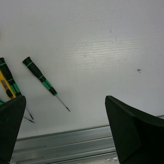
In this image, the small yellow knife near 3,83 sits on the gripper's left.
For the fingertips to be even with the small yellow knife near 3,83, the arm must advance 9.2 centimeters.
